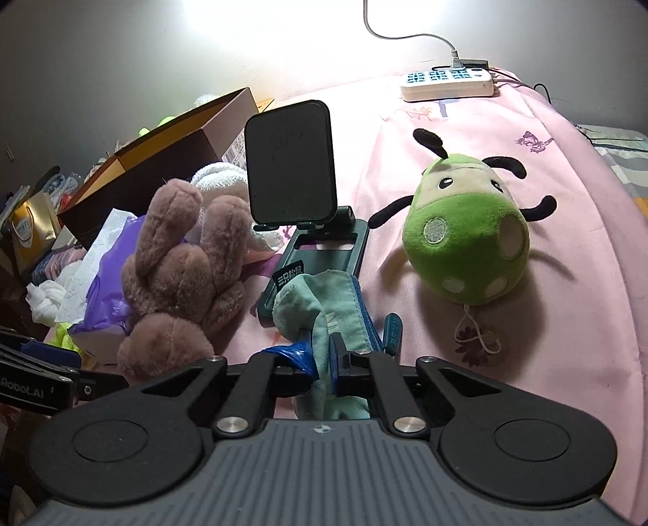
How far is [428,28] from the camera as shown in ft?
1.610

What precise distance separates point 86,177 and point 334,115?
948 mm

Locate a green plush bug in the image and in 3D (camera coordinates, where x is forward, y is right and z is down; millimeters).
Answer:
(465,243), at (141, 72, -10)

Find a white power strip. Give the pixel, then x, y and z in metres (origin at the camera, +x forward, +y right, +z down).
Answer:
(446, 82), at (0.412, 0.206, -0.303)

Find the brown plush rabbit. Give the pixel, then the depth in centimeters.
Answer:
(182, 274), 19.1 centimeters

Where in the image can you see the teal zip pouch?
(325, 299)

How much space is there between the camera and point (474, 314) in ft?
0.570

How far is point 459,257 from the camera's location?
0.476 ft

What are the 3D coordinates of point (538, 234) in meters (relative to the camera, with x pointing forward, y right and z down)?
(0.196, 0.171, -0.022)

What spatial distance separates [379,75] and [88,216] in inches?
26.01

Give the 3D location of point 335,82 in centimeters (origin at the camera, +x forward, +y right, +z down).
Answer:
(64.1, 2.9, -43.8)

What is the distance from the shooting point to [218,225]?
0.212 metres

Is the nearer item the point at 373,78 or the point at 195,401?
the point at 195,401

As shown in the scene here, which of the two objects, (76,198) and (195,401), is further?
(76,198)

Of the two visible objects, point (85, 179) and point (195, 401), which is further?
point (85, 179)

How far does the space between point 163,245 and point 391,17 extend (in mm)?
665

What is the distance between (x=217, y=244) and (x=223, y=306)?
0.046m

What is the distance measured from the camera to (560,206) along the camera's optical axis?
0.675ft

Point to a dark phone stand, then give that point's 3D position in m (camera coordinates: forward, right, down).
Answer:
[299, 193], at (0.201, -0.016, -0.047)

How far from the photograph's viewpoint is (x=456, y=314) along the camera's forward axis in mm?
180

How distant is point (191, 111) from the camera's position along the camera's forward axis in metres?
0.446

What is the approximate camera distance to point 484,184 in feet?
0.507
